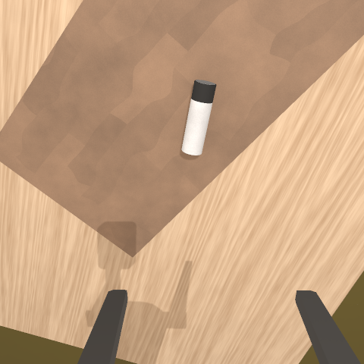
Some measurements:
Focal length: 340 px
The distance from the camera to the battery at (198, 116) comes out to 0.316 metres.
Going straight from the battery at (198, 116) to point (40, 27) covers 0.171 metres.
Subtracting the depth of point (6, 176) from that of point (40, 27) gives -0.073 metres.
